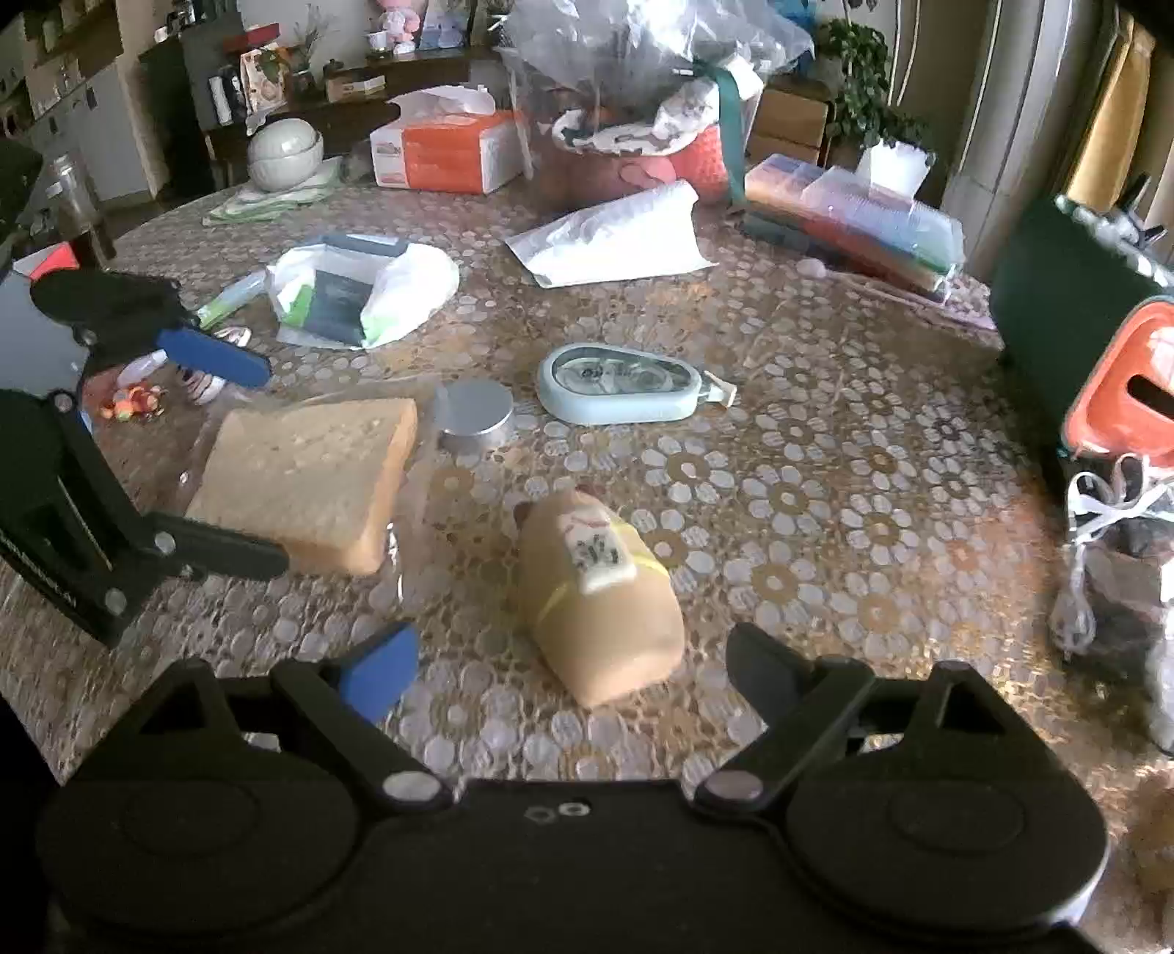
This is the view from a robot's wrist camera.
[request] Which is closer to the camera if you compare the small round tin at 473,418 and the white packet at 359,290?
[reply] The small round tin.
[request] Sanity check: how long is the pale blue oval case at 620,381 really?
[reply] 98 mm.
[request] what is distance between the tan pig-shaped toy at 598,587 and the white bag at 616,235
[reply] 276 mm.
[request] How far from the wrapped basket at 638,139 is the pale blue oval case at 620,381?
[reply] 214 mm.
